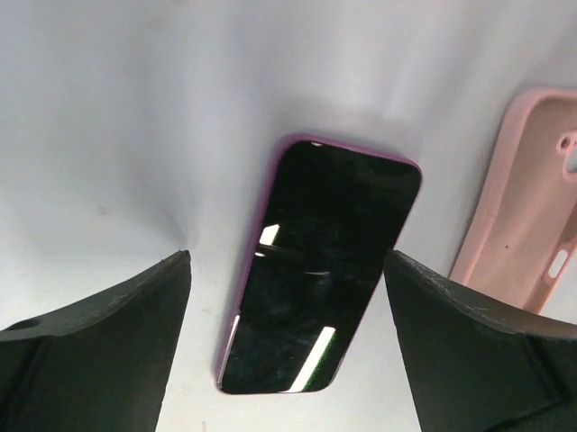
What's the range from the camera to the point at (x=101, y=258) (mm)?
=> about 147 millimetres
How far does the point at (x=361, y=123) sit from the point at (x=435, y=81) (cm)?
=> about 3.7 centimetres
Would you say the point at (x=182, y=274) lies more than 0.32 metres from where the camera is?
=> no
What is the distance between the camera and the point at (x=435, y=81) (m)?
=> about 0.151 metres
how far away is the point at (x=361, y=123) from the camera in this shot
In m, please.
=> about 0.151 metres
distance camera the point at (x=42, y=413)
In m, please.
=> about 0.064 metres
